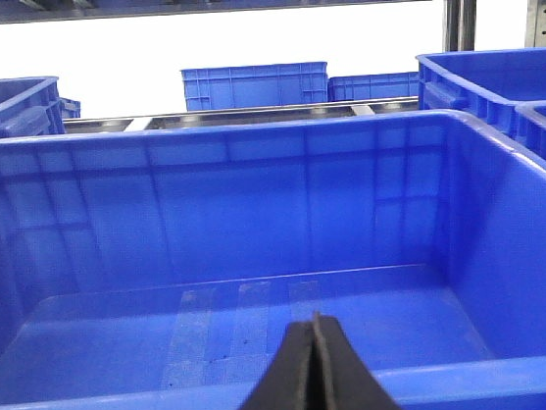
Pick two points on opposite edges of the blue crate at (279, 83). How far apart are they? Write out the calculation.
True size ≈ 36.9 cm
Edge pixels: (184, 90), (326, 82)
Apparent size = √((326 - 184)² + (90 - 82)²) = 142 px
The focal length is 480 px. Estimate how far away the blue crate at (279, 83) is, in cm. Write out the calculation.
Depth = focal length × true size / apparent size = 480 × 36.9 / 142 = 124.7 cm
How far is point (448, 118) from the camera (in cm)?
41.2
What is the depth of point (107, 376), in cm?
37.1
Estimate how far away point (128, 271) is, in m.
0.457
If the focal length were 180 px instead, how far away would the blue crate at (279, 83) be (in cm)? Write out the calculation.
Depth = focal length × true size / apparent size = 180 × 36.9 / 142 = 46.8 cm
